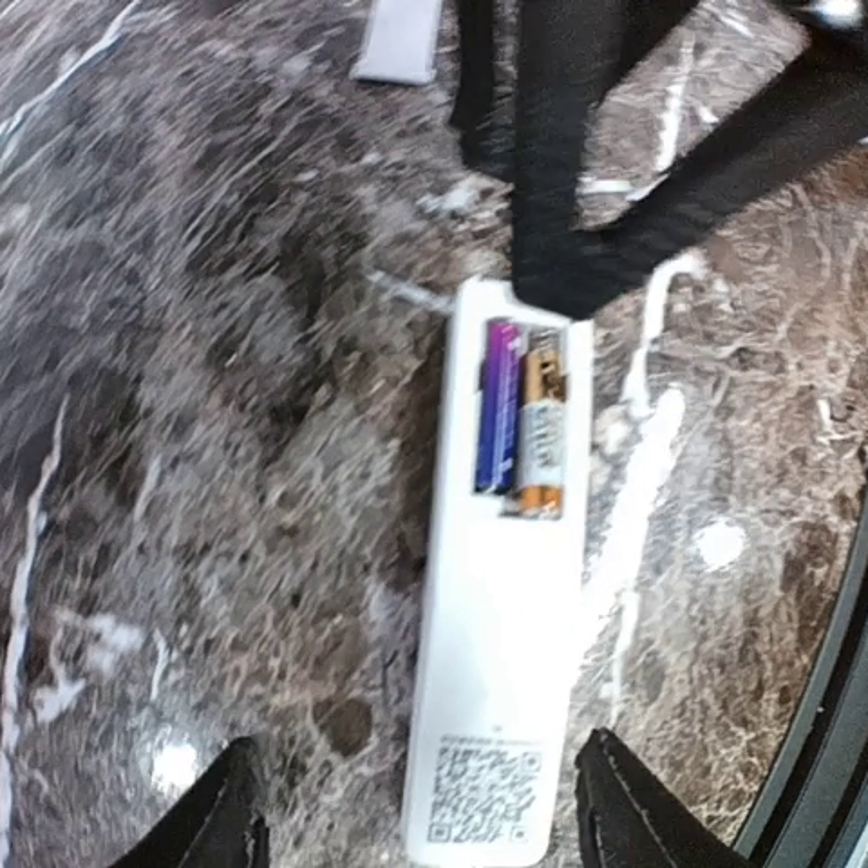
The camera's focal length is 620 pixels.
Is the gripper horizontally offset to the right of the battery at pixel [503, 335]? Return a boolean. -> false
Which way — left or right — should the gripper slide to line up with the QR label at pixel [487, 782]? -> right
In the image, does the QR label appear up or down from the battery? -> down
